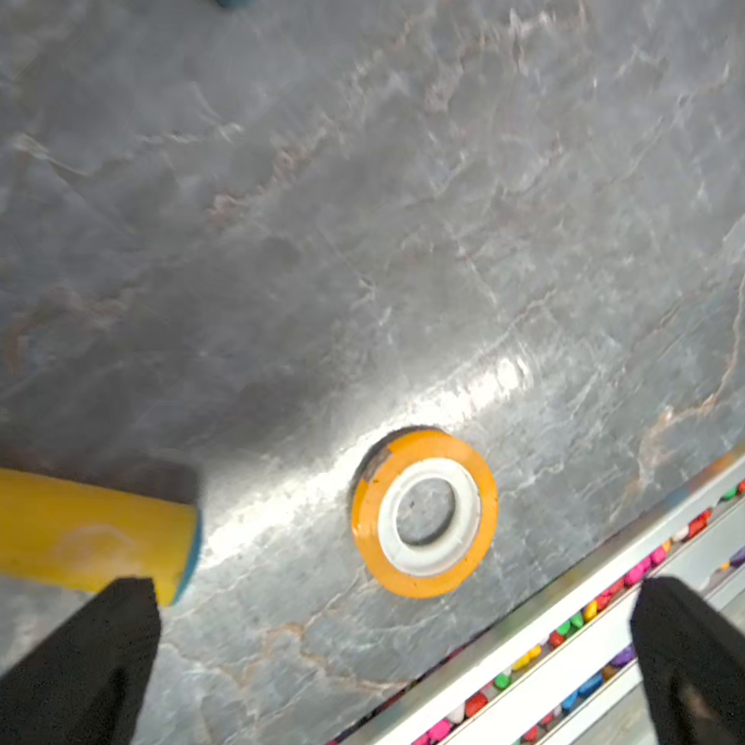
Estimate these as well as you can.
What distance along the pointing axis separates the jaws from the yellow handle located at (x=4, y=522)?
3.0 cm

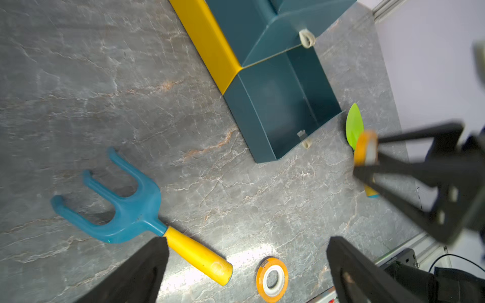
What distance along the pointing axis separates the jaws from the yellow handle located at (x=201, y=257)?
6.9 cm

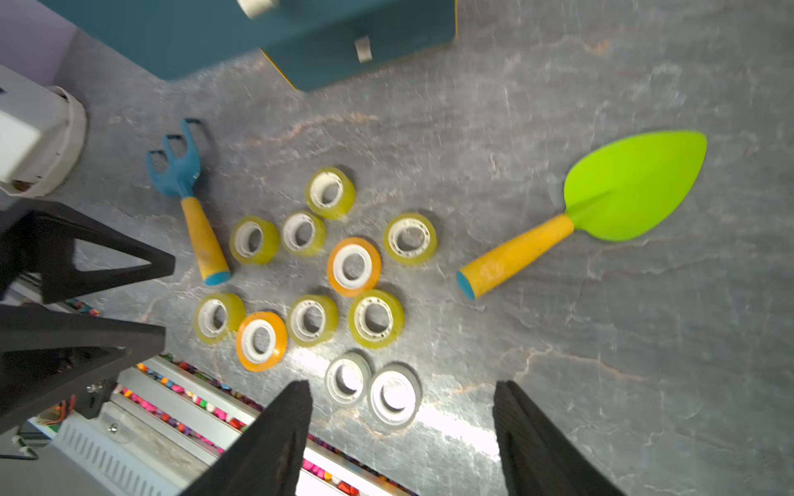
What distance along the pointing axis separates the jaws from the yellow handle located at (x=497, y=265)?
12.1 cm

